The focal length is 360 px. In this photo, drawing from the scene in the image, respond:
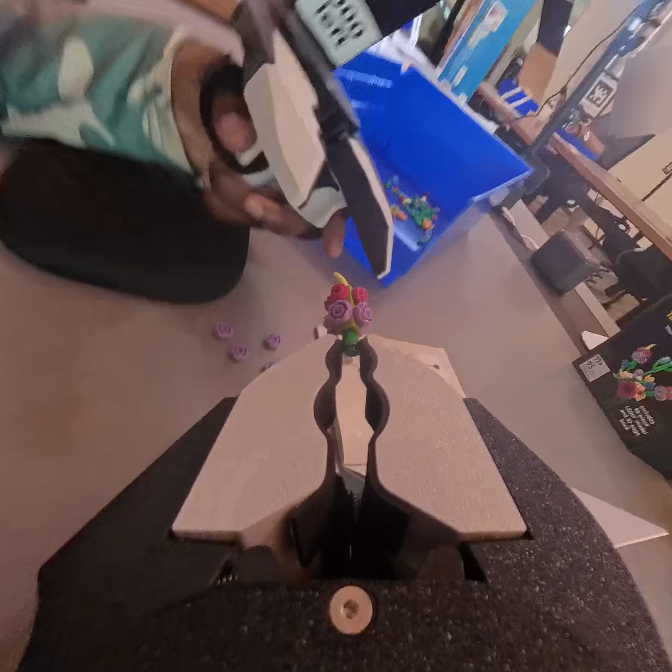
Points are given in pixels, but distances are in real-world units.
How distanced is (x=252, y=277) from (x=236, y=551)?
0.215 m

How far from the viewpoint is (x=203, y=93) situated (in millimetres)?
172

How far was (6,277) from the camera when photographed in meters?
0.183

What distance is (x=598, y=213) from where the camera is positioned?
173.1 centimetres

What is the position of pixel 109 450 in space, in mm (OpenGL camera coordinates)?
(-94, -49, -154)

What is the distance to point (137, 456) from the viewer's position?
0.513 ft

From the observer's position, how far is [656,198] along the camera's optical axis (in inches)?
134.61

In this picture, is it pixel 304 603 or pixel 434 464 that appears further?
pixel 434 464

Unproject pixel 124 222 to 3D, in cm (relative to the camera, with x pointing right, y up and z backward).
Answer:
(-11.8, 6.3, -21.7)

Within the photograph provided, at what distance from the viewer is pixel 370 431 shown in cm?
21.4

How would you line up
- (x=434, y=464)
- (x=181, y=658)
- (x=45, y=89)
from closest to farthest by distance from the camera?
(x=181, y=658)
(x=434, y=464)
(x=45, y=89)

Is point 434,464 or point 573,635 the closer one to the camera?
point 573,635

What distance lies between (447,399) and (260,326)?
16.1 centimetres

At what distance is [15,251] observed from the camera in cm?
19.0

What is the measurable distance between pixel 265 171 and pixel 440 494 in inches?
7.60

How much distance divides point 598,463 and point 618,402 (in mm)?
92

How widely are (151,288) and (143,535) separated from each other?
169 millimetres

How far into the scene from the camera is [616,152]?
2.561 m

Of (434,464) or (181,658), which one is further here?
(434,464)

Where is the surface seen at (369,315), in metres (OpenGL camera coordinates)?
(0.014, 0.007, -0.142)

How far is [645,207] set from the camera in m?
1.895

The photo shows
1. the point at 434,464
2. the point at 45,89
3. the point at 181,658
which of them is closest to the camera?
the point at 181,658

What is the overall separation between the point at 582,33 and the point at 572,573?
6.574m
